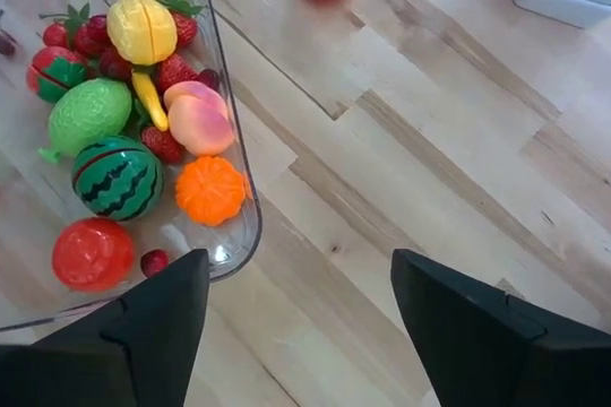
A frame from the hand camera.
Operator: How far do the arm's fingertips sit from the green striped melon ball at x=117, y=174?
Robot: Roughly 18.0 centimeters
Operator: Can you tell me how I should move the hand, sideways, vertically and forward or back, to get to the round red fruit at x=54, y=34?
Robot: Left 19.6 centimeters, up 7.9 centimeters and forward 23.8 centimeters
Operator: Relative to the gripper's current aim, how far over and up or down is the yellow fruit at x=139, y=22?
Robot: Left 10.6 centimeters and up 8.3 centimeters
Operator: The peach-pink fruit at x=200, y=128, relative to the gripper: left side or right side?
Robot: Left
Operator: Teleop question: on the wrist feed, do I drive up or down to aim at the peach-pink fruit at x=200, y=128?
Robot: Up
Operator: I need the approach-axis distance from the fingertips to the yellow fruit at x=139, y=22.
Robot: Roughly 18.6 centimeters
